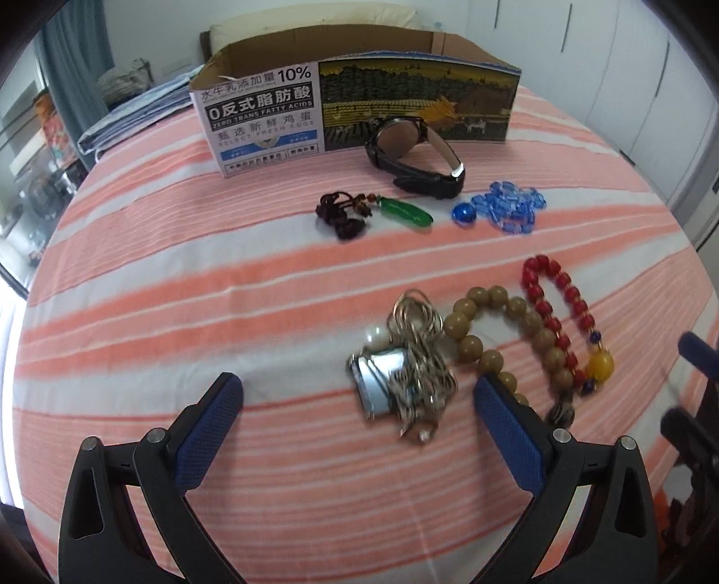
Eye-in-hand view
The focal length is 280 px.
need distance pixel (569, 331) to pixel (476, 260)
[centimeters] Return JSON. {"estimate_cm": 6.9}
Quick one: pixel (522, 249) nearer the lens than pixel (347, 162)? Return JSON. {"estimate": true}
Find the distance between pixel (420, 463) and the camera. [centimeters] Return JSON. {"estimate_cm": 9.4}
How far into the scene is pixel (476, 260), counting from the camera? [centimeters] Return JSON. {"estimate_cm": 14.5}
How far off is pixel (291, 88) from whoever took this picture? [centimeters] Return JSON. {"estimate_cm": 14.5}
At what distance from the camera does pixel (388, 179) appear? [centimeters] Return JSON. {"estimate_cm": 18.2}
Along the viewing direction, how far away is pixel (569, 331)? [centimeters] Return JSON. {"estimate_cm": 12.0}
